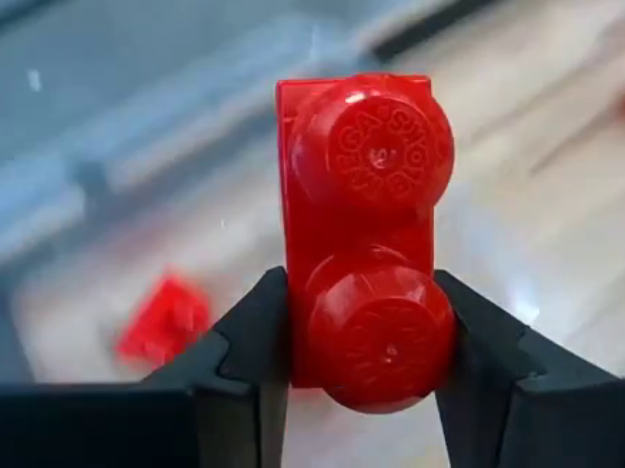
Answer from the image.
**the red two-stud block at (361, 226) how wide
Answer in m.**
0.029 metres.

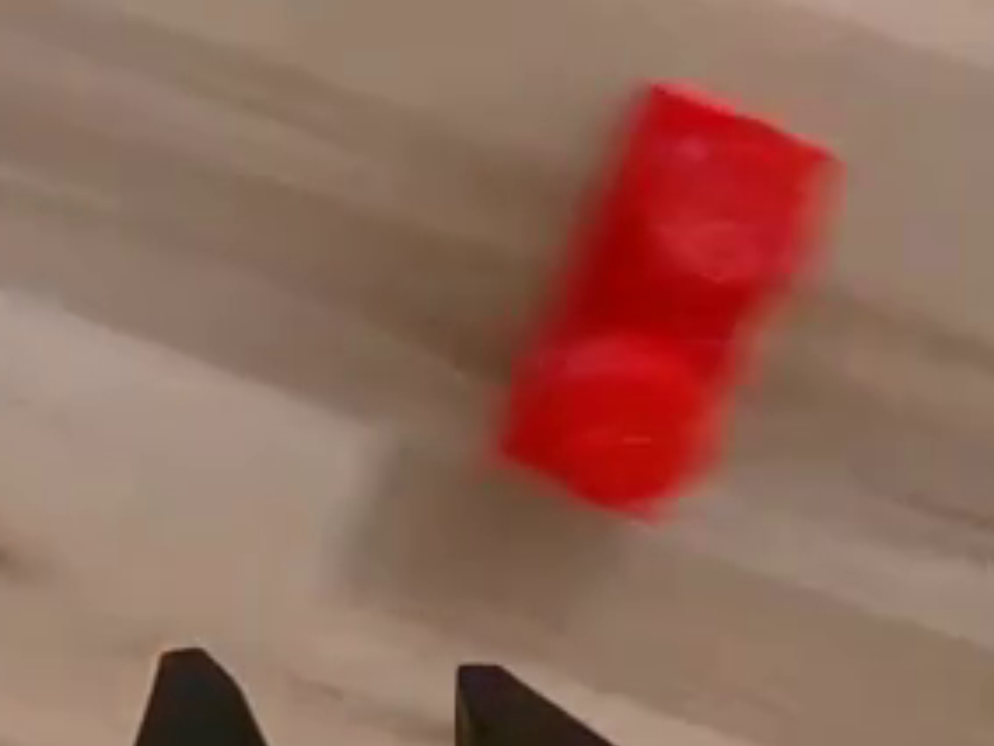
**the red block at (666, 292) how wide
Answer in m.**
0.029 metres.

